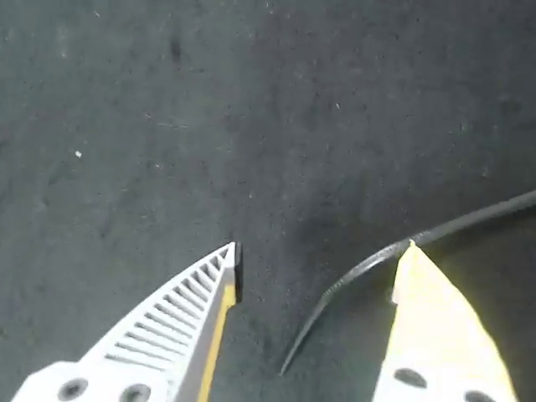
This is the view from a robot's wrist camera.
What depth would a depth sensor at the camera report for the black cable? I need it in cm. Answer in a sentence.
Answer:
The z-distance from the camera to the black cable is 13.4cm.
